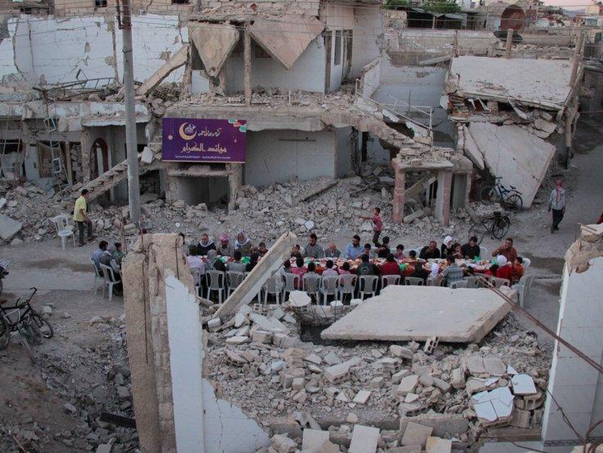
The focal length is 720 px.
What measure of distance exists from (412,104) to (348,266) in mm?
14007

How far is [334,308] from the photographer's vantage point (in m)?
11.9

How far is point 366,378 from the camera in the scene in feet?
31.6

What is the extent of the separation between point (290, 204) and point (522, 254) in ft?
20.1

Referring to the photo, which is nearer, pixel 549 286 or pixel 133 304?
pixel 133 304

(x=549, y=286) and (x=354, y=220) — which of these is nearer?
(x=549, y=286)

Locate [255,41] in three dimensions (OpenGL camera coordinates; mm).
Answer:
(-1307, 5277, -20464)

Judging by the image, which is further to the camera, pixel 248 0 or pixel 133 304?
pixel 248 0

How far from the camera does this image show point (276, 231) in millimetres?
17631

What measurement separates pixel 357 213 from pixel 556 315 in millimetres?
6930

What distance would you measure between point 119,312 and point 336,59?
1292cm

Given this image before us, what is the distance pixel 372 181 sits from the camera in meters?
20.5

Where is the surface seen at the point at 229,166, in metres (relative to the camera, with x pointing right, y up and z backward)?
(-1.94, 1.62, -19.24)

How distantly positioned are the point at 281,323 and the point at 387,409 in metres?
2.64

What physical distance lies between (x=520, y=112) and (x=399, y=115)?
3.46 meters

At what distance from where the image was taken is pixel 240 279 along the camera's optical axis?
13.1m

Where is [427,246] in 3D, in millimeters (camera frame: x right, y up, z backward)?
(2595, -408, -14753)

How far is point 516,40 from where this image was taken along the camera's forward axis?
1201 inches

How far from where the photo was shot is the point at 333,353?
33.6 feet

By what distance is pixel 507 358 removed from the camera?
963 cm

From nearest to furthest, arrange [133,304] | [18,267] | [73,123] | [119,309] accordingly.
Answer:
[133,304], [119,309], [18,267], [73,123]

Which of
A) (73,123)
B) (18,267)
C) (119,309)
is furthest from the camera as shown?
(73,123)

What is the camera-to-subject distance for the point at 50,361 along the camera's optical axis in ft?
35.9
